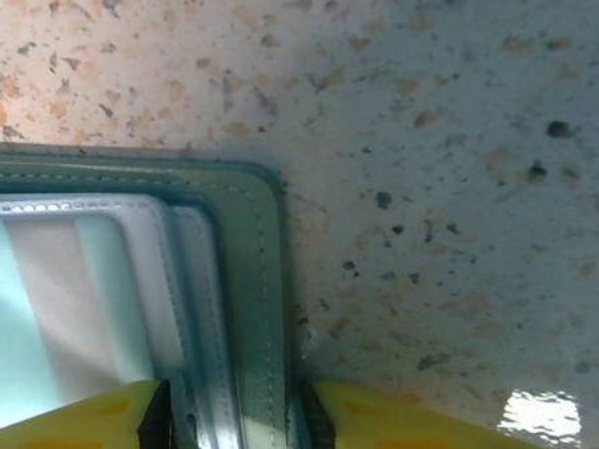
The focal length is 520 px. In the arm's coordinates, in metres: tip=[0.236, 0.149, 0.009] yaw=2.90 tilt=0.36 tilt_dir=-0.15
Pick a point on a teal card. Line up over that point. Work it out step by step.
Teal card: at (0, 312)
Where the gripper would land: (234, 404)
Gap right in the picture ≈ -0.041 m
Gap up in the picture ≈ 0.016 m
Picture right, in the arm's axes = (cos(yaw), sin(yaw)) = (cos(2.90), sin(2.90)) = (-0.971, 0.239)
Picture up, in the arm's axes = (-sin(yaw), cos(yaw)) = (-0.239, -0.971)
Move = gap right * picture right + gap up * picture up = -0.041 * (-0.971, 0.239) + 0.016 * (-0.239, -0.971) = (0.036, -0.025) m
New position = tip + move = (0.236, 0.149) + (0.036, -0.025) = (0.272, 0.124) m
Length of the move = sqrt(0.036^2 + (-0.025)^2) = 0.044 m
Lined up to begin with (within 0.02 m)? 0.044 >= 0.02, so no
